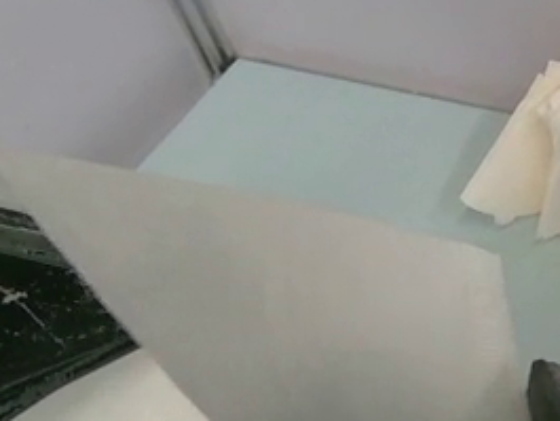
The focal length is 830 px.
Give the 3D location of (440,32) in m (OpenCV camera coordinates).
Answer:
(0.150, -0.165, 0.774)

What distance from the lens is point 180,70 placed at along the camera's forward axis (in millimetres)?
1010

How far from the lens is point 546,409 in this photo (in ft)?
0.376

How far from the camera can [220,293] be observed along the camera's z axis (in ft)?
0.351

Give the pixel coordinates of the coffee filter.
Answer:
(328, 326)

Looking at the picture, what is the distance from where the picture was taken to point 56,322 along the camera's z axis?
15.2 centimetres

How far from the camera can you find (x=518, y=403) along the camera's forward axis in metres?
0.133

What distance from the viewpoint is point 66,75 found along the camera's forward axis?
2.958 ft

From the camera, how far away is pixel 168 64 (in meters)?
0.994

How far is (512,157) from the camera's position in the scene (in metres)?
0.637

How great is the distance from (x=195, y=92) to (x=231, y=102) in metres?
0.104

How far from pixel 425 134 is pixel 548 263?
20.9 cm

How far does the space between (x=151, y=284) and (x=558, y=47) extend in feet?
2.172

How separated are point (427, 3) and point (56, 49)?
37.3 centimetres

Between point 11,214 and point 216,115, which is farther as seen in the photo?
point 216,115

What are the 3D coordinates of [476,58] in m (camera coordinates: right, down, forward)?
(0.184, -0.143, 0.769)
